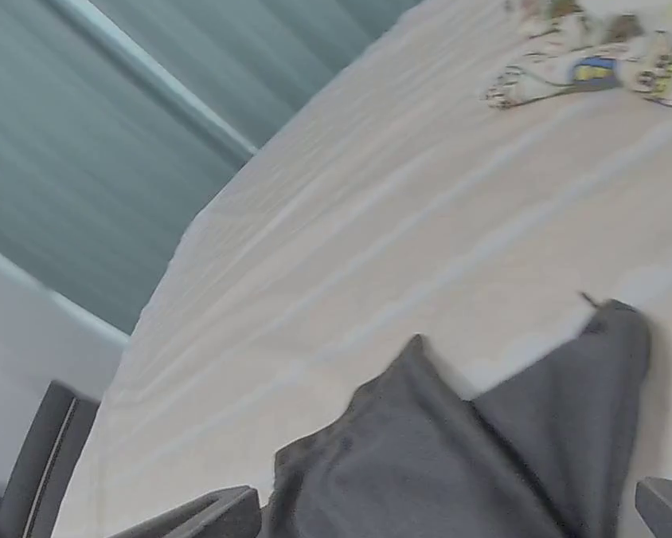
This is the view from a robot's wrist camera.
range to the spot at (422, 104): 45.4 centimeters
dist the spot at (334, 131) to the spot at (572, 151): 52.8 centimeters
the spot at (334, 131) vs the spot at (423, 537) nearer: The spot at (423, 537)
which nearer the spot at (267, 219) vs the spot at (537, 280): The spot at (537, 280)
